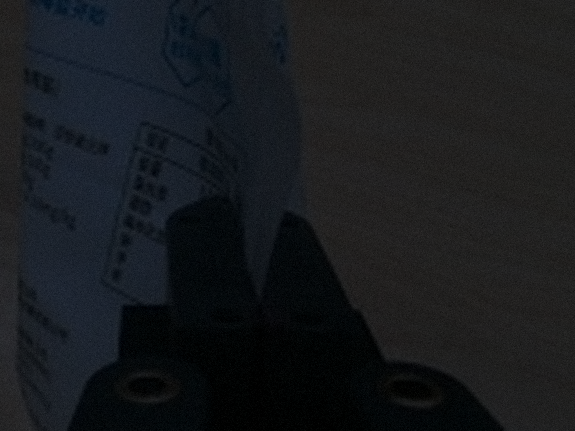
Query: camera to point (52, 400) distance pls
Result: Close to 0.151 meters.
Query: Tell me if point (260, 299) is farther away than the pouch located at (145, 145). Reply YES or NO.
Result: NO
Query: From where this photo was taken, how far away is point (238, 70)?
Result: About 0.102 meters from the camera.
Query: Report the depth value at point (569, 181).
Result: It's 0.297 meters away.
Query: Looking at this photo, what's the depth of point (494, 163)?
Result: Approximately 0.299 meters.
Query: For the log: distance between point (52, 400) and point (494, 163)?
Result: Estimated: 0.199 meters.
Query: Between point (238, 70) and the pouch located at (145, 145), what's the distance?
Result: Just about 0.032 meters.
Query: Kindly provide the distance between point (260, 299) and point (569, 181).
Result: Estimated: 0.234 meters.
